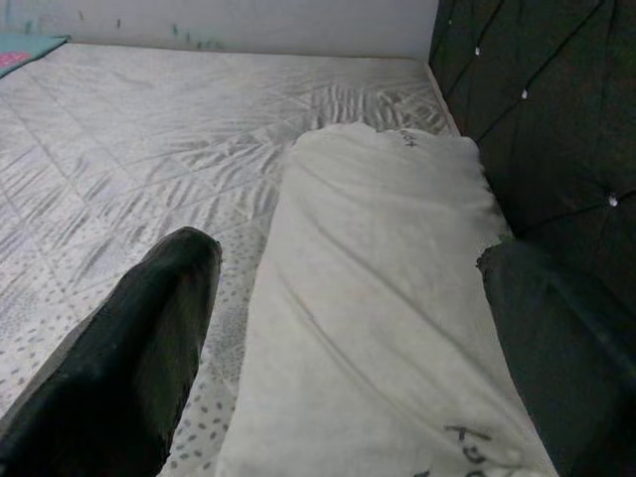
Operator: Say the depth of point x=504, y=442.
Robot: 28.6 cm
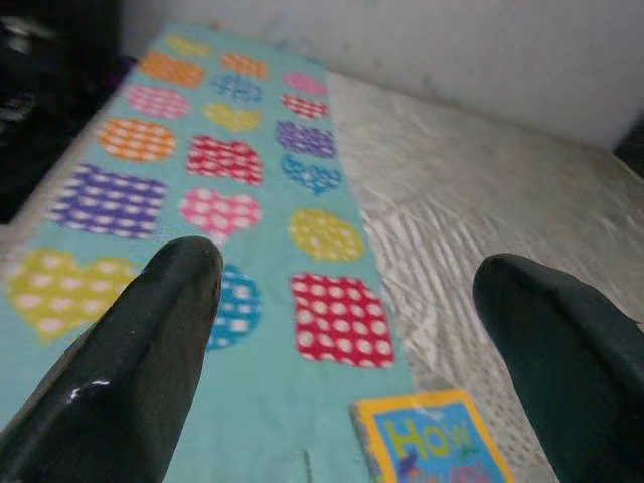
Operator: Say the depth of point x=351, y=180.
Robot: 85.5 cm
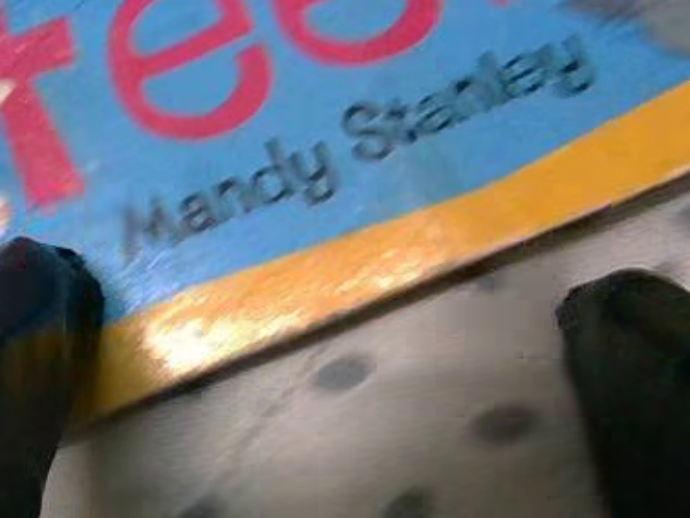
Operator: Say the depth of the book at x=279, y=72.
Robot: 10.8 cm
